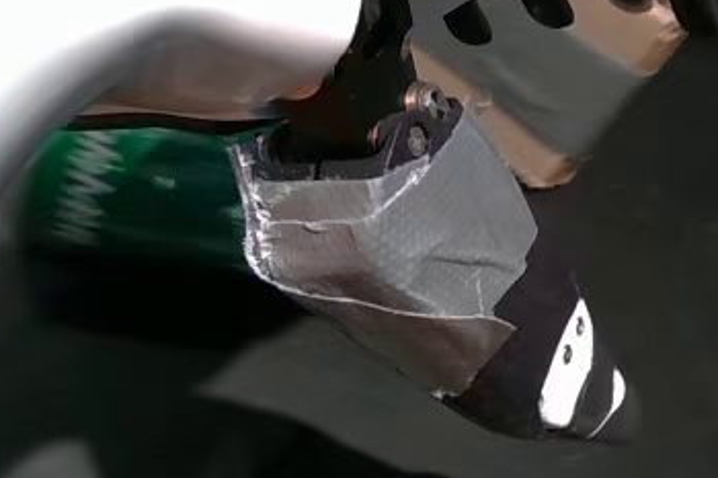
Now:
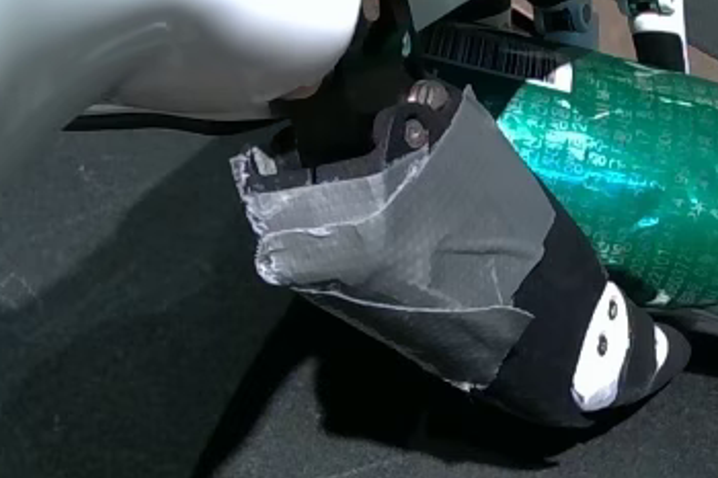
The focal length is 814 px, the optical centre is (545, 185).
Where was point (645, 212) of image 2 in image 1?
hidden
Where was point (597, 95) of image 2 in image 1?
hidden
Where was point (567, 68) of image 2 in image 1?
hidden
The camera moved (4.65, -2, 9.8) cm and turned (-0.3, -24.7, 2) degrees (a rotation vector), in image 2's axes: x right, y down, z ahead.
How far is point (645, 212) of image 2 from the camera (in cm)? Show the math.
Same point in image 1: hidden, so can't triangulate
Depth ≈ 14.8 cm
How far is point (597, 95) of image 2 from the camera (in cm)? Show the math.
Same point in image 1: hidden, so can't triangulate
Depth ≈ 15.2 cm
